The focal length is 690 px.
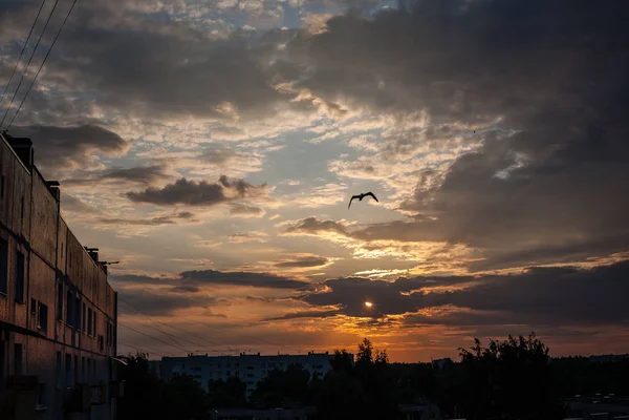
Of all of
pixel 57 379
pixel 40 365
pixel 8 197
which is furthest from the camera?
pixel 57 379

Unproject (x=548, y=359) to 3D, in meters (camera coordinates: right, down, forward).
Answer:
(17.22, 10.98, 50.38)

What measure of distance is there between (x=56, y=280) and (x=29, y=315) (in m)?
5.31

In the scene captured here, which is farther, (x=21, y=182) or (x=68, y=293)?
(x=68, y=293)

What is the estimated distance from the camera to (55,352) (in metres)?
25.9

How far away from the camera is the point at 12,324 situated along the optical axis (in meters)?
18.0

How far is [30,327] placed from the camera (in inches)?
856

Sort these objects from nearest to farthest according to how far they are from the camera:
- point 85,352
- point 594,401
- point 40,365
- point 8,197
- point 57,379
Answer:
point 8,197 → point 40,365 → point 57,379 → point 85,352 → point 594,401

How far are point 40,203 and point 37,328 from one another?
4.32 metres

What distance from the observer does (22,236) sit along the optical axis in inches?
817

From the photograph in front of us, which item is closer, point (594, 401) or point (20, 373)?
point (20, 373)

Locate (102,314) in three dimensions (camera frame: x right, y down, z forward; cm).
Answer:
(-1402, 689, 4528)

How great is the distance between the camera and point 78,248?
3378cm

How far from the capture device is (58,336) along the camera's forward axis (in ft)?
87.6

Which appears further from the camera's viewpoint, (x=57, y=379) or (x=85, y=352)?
(x=85, y=352)

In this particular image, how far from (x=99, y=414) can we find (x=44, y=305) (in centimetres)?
1823

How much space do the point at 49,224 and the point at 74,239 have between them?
708 cm

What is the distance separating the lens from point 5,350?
18.3 m

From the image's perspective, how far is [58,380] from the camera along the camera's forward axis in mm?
27031

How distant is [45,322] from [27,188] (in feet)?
18.2

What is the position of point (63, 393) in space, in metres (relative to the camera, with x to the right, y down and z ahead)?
(-10.03, 7.31, 27.39)

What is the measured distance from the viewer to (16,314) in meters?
19.7

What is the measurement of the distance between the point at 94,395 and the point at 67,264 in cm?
923
